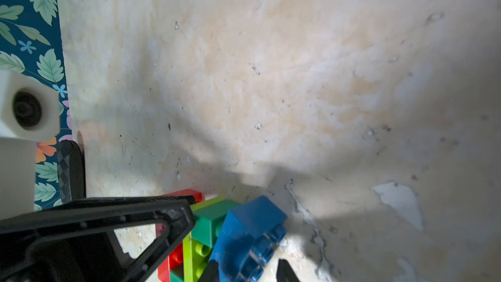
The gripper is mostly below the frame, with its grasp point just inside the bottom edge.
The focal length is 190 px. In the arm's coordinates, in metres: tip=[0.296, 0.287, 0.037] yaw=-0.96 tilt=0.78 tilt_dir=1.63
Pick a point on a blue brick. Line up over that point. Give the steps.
Blue brick: at (249, 229)
Spot straight below the gripper: (242, 270)
Error right in the picture ≈ 0.005 m
Error up in the picture ≈ 0.021 m
Picture right, in the arm's axes = (cos(yaw), sin(yaw)) = (cos(-0.96), sin(-0.96)) = (0.574, -0.819)
Picture up, in the arm's axes = (-sin(yaw), cos(yaw)) = (0.819, 0.574)
Move = error right × picture right + error up × picture up = 0.005 × (0.574, -0.819) + 0.021 × (0.819, 0.574) = (0.020, 0.008) m
Goal = tip + move = (0.296, 0.287) + (0.020, 0.008) = (0.316, 0.295) m
Distance to move = √(0.020² + 0.008²) = 0.022 m
Lined up before the move (within 0.02 m)? 0.022 ≥ 0.02, so no
